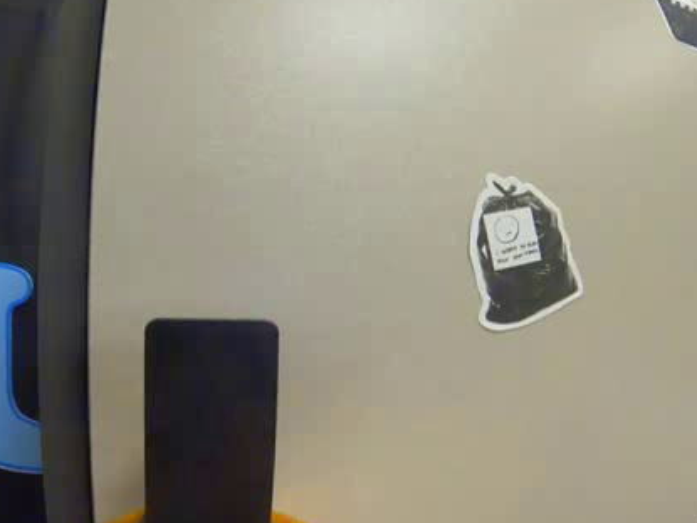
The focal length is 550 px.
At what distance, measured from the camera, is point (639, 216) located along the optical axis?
0.192 metres

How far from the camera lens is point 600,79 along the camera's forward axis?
194 mm

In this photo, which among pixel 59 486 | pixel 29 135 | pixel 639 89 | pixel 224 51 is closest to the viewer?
pixel 59 486

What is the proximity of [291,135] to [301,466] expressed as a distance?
0.115 m

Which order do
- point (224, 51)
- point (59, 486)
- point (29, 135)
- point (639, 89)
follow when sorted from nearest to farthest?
point (59, 486), point (224, 51), point (639, 89), point (29, 135)

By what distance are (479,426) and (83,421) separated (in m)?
0.126

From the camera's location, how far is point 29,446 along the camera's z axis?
0.487m

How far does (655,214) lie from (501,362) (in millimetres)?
97

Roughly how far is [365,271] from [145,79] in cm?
9.8

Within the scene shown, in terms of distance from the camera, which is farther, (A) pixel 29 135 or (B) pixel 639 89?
(A) pixel 29 135

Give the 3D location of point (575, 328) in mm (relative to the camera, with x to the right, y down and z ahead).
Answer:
(82, 26, 180)

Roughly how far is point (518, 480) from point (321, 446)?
7.5cm

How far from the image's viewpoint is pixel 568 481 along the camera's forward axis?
17.5 cm

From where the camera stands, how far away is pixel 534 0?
190mm

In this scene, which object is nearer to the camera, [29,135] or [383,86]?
[383,86]

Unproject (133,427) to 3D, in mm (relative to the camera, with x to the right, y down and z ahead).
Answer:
(-60, 55, 140)

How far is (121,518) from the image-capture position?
12.9cm

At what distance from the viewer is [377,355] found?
0.532 feet

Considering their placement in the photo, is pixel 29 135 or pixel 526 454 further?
pixel 29 135

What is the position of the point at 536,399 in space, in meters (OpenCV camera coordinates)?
(0.068, 0.052, 0.174)

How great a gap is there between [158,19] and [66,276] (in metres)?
0.103

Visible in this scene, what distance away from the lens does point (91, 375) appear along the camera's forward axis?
14.0 cm

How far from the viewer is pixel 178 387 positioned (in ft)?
0.380
